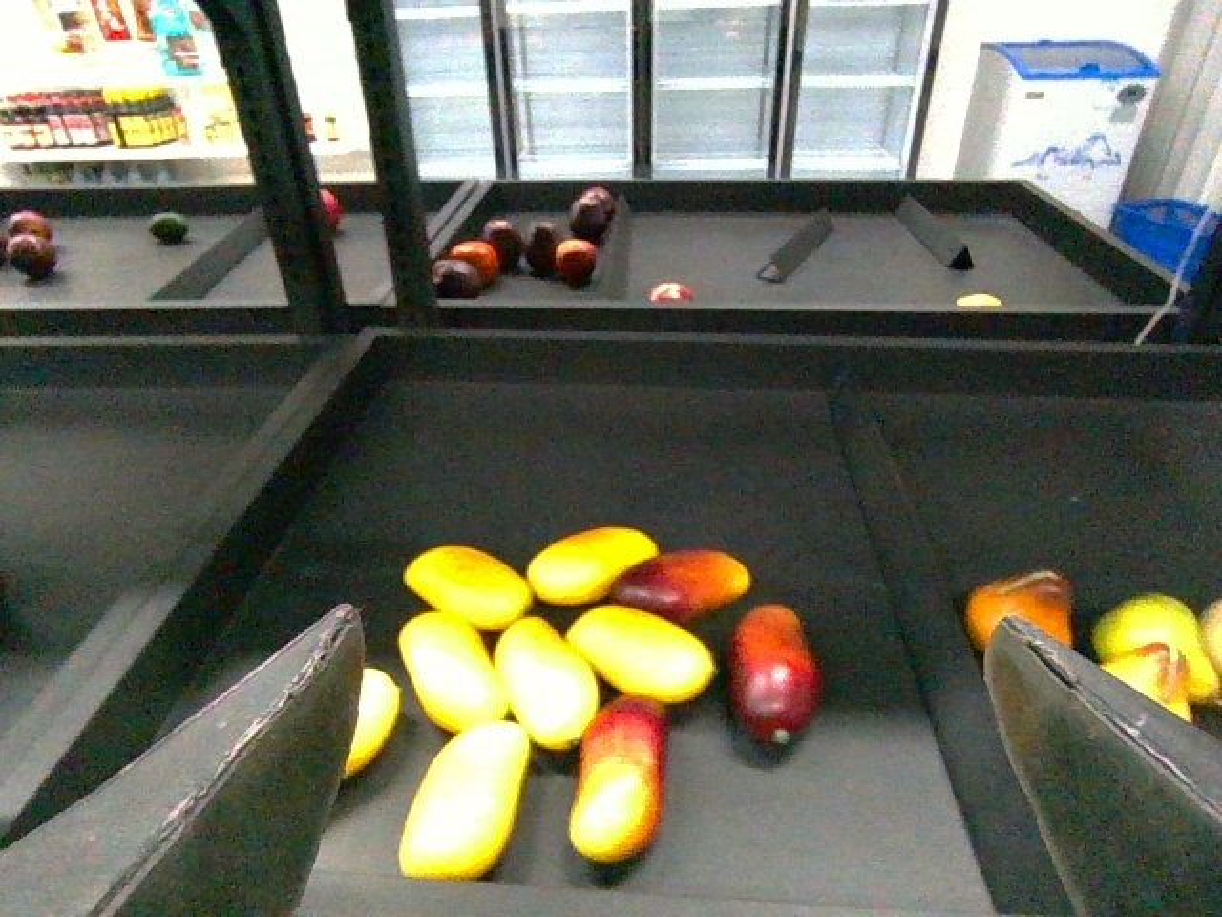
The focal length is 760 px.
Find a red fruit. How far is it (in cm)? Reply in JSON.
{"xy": [774, 669], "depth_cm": 54.8}
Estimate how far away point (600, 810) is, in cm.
46.2
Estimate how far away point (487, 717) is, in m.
0.544
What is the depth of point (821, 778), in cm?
52.6
